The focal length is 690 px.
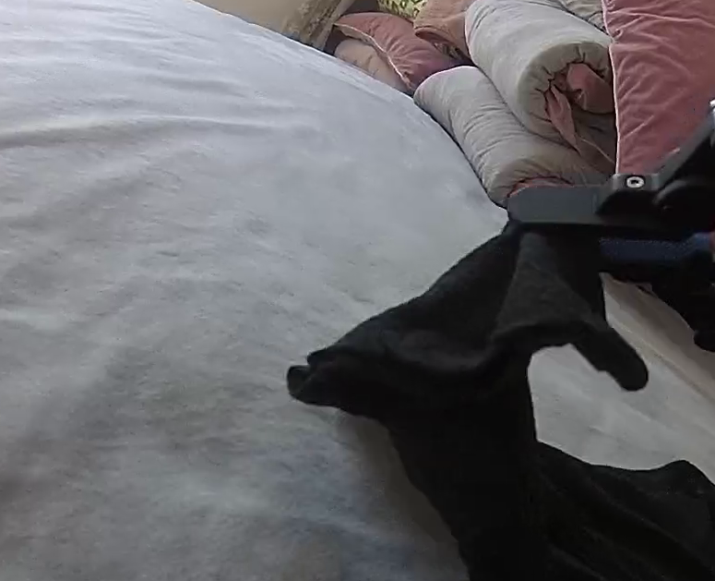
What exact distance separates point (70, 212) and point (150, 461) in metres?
0.14

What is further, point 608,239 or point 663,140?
point 663,140

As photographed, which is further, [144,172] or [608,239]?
[144,172]

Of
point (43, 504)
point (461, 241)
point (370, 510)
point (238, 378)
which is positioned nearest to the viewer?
point (43, 504)

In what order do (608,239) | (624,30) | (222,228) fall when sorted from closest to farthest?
(608,239) → (222,228) → (624,30)

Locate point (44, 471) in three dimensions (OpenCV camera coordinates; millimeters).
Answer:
(-80, 41, 157)

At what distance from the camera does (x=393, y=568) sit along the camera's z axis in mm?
191

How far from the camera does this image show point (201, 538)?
0.542ft

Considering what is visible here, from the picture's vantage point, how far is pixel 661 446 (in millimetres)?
416

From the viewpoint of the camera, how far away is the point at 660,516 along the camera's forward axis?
294 millimetres

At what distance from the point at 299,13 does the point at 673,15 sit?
1.51 meters

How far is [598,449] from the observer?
0.36 meters

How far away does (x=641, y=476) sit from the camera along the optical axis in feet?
1.12

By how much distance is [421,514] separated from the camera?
21.8 centimetres

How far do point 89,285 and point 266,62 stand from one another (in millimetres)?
711

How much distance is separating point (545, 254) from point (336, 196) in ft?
1.06

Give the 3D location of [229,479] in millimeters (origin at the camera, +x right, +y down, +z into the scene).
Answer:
(-37, 53, 191)

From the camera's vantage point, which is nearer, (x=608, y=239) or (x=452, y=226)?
(x=608, y=239)

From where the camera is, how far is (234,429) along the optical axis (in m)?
0.21

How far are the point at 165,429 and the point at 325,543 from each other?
58 mm

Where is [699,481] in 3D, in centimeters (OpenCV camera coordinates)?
(20.2, 10.6, 35.9)

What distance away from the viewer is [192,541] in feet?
0.54

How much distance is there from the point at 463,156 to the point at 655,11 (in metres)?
0.37
